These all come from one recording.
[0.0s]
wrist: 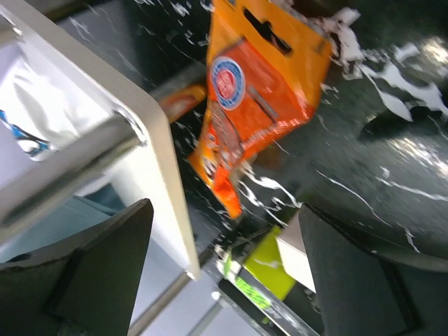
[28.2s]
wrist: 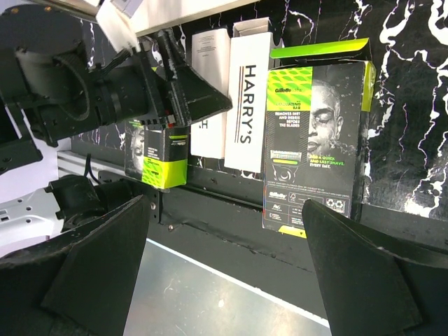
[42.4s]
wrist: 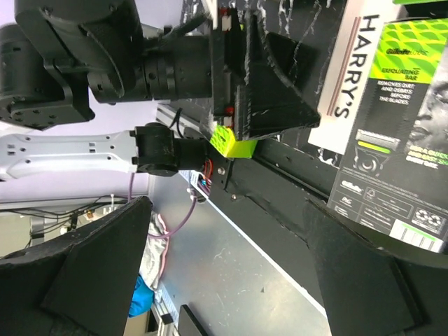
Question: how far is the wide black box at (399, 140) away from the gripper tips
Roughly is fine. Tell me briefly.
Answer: 156 millimetres from the fingertips.

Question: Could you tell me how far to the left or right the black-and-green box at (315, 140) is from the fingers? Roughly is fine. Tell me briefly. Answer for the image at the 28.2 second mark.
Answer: Roughly 92 millimetres right for the black-and-green box at (315, 140).

